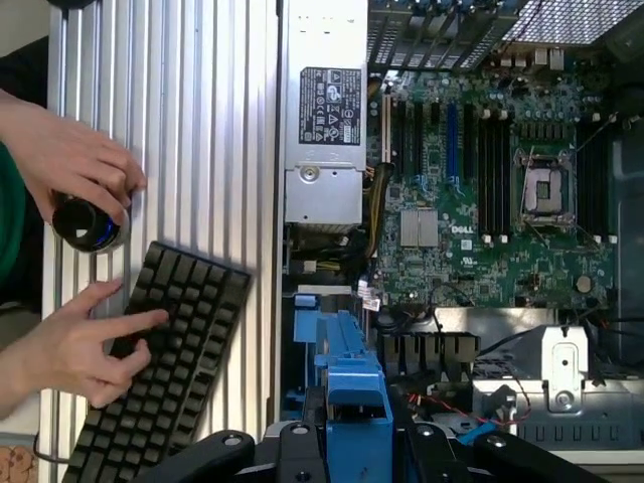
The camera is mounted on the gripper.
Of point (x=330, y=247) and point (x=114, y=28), point (x=114, y=28) is lower.
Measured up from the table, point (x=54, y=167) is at 2.1 in.
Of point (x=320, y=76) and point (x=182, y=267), point (x=182, y=267) is lower.
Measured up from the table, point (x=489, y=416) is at 3.9 in.
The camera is 18.9 in above the table.
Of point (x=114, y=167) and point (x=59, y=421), point (x=114, y=167) is higher.
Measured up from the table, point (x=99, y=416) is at 1.3 in.
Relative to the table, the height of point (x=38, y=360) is 3.9 in.
